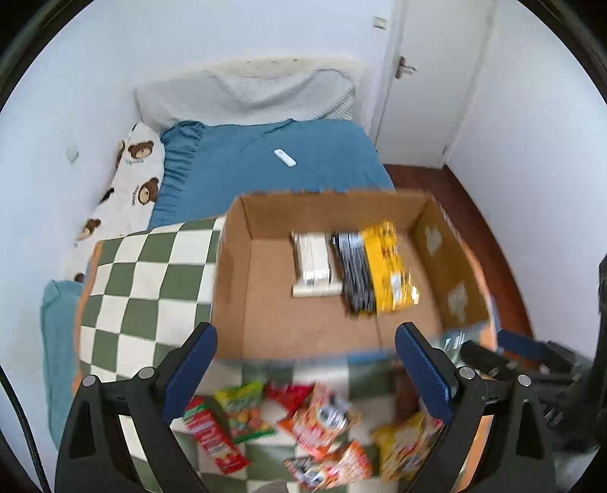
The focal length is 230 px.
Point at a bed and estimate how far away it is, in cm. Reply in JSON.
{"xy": [265, 171], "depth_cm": 106.8}
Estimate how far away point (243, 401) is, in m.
0.28
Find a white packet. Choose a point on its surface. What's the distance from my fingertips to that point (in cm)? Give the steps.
Where the fingertips would meet: at (304, 317), depth: about 13.1 cm
White packet: at (313, 266), depth: about 36.1 cm
Ahead = object depth - fingertip depth = 36.1 - 13.1 = 23.0 cm
Right of the fingertips: about 1.3 cm
Down from the fingertips: about -2.0 cm
Straight-line distance = sqrt(ahead^2 + right^2 + down^2) = sqrt(23.0^2 + 1.3^2 + (-2.0)^2) = 23.1 cm
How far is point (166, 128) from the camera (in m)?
1.21
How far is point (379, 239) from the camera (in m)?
0.38
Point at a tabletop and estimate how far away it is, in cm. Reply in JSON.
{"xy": [143, 288], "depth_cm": 35.3}
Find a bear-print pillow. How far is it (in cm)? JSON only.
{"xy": [132, 182], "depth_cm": 89.4}
